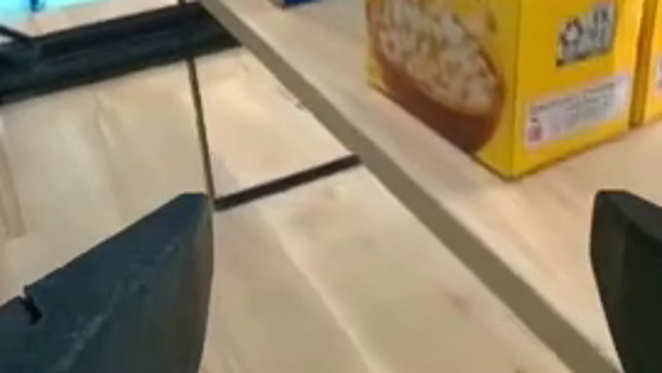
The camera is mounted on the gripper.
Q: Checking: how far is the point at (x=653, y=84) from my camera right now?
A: Roughly 0.219 meters.
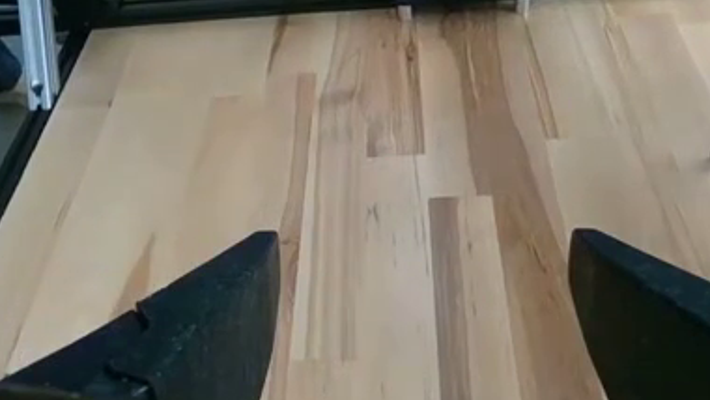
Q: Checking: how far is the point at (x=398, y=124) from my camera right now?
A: Roughly 0.469 meters.
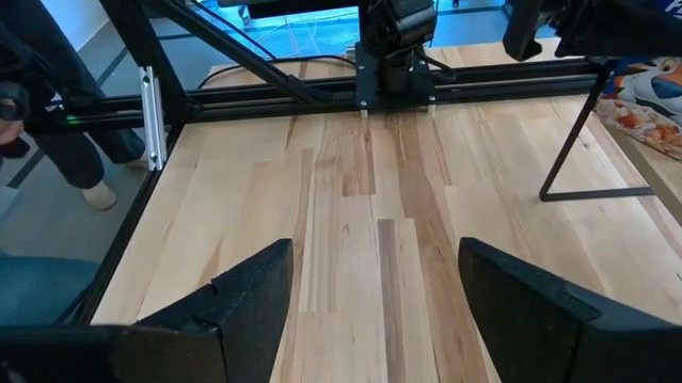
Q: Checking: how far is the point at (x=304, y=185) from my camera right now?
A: Roughly 0.475 meters.
